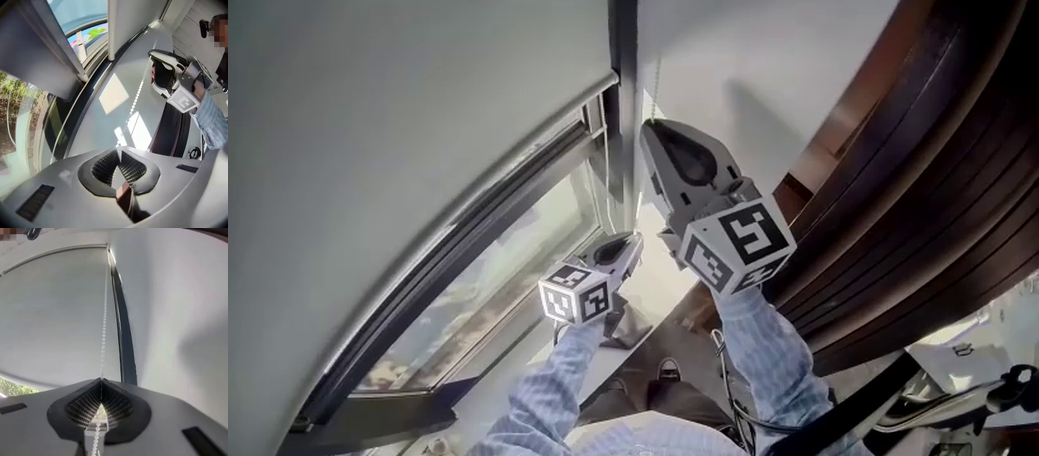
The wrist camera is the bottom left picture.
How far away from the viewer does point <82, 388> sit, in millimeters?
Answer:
76 mm
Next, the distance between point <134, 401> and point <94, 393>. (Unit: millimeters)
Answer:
48 mm
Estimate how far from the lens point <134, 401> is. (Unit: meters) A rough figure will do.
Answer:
0.06 m
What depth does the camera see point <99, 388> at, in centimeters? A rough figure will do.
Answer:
10 cm
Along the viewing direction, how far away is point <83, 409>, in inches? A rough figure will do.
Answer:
3 in
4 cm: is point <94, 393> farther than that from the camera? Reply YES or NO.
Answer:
YES
